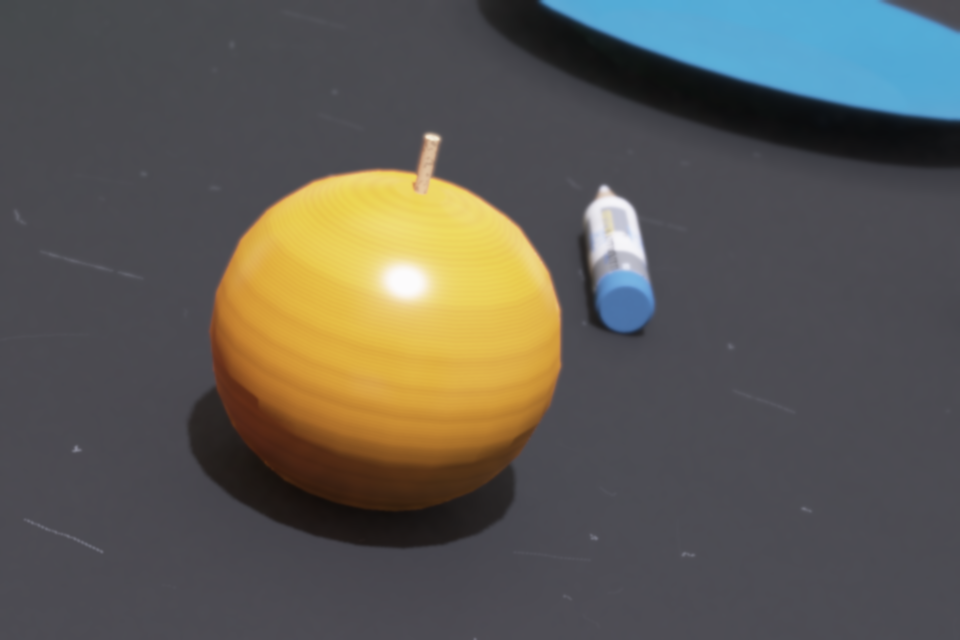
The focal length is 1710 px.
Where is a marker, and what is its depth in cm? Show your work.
Pixel: (617, 265)
Opposite edges: (590, 264), (643, 255)
Apparent size = sqrt((643 - 590)^2 + (264 - 255)^2) = 54 px
Physical size: about 1.3 cm
Depth = focal length * physical size / apparent size = 1710 * 1.3 / 54 = 41.2 cm
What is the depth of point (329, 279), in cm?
28.3
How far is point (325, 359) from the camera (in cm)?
28.1
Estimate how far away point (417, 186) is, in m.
0.298
